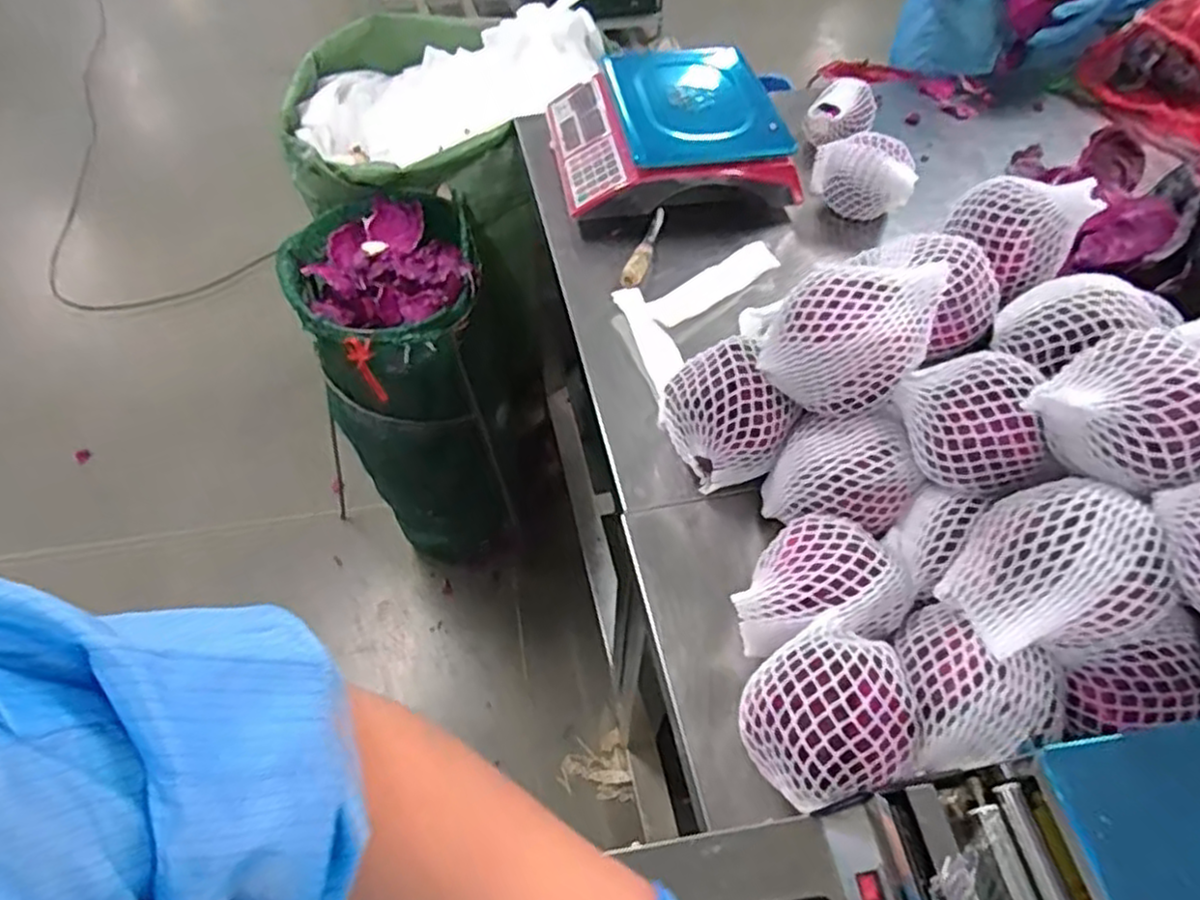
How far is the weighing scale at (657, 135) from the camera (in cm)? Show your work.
Edges: (551, 144), (788, 126)
Real span ≈ 35.0 cm
Apparent span = sqrt((788 - 551)^2 + (144 - 126)^2) = 238 px
Focal length ≈ 720 px
Depth = focal length * real span / apparent span = 720 * 35.0 / 238 = 105.9 cm
